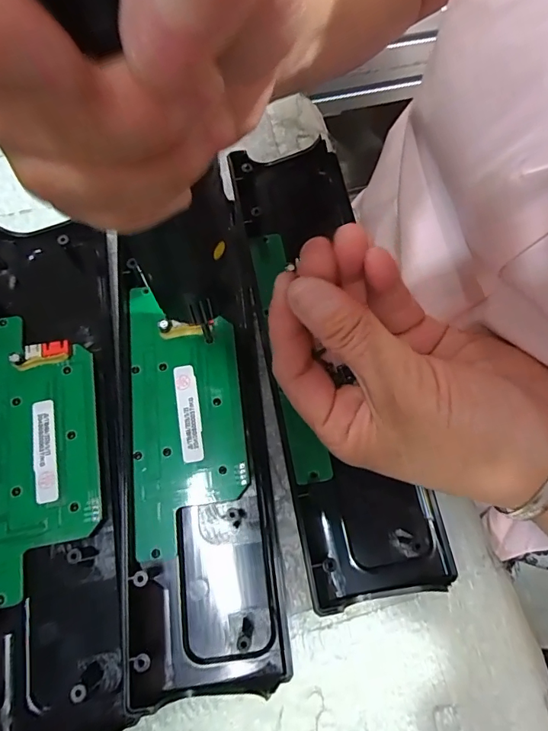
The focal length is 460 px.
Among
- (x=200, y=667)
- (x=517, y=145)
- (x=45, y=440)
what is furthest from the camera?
(x=45, y=440)

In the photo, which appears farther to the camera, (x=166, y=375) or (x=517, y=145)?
(x=166, y=375)

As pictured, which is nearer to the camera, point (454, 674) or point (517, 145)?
point (517, 145)

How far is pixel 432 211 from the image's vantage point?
19.8cm

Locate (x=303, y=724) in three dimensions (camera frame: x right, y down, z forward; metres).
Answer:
(0.013, 0.155, 0.200)

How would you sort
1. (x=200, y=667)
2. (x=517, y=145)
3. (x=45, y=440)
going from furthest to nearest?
(x=45, y=440), (x=200, y=667), (x=517, y=145)

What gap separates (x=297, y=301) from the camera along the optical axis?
0.499 ft

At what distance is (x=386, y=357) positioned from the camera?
154 mm

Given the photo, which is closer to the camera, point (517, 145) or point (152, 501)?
point (517, 145)

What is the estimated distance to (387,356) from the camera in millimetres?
154

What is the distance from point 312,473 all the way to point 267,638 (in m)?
0.074

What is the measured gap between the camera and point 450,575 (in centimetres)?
21.2

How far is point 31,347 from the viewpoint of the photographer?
0.757 ft

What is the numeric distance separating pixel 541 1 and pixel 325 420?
13.9 cm

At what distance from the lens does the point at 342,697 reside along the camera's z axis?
0.667 feet

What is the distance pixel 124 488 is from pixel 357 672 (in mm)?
135

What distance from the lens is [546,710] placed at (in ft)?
0.667

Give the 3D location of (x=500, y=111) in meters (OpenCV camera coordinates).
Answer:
(0.064, -0.071, 0.127)

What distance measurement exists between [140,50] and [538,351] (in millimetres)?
156

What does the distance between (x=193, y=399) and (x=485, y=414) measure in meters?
0.138

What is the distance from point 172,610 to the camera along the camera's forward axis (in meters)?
0.207

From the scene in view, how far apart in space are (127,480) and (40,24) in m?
0.189

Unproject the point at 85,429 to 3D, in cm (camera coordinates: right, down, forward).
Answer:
(-9.3, 3.2, 22.7)
